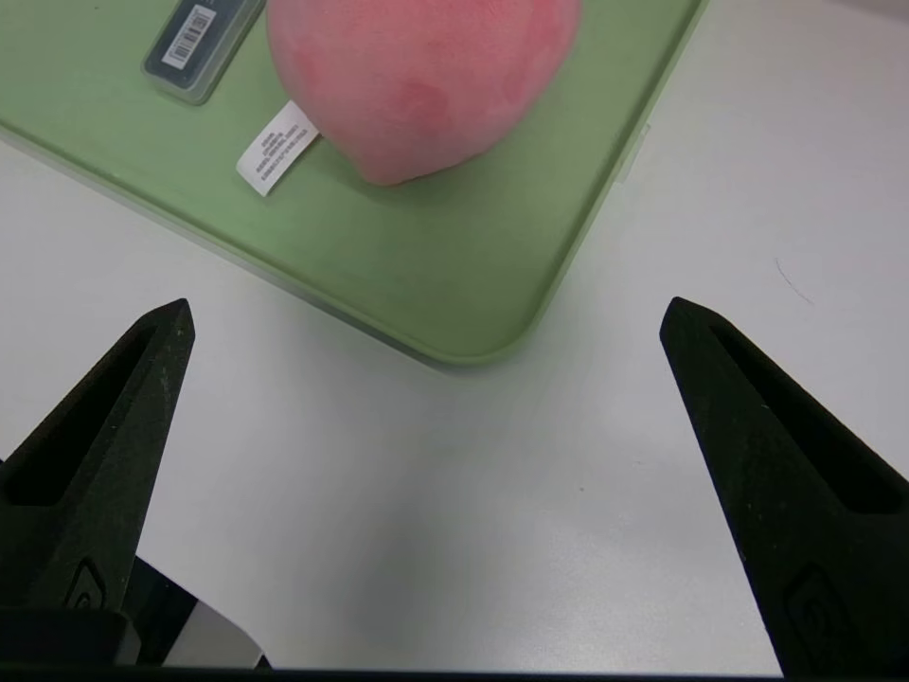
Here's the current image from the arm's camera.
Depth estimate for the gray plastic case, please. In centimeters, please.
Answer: It's 30.3 cm away.
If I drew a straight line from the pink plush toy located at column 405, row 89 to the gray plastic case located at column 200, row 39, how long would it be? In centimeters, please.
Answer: About 13.6 cm apart.
